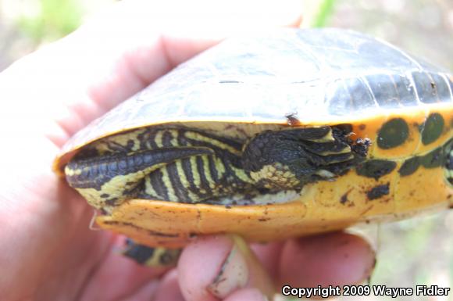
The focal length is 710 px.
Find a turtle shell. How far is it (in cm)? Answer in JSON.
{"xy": [294, 101], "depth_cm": 18.6}
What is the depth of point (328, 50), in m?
0.21
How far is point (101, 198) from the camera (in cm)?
20.6
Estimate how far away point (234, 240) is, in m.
0.22
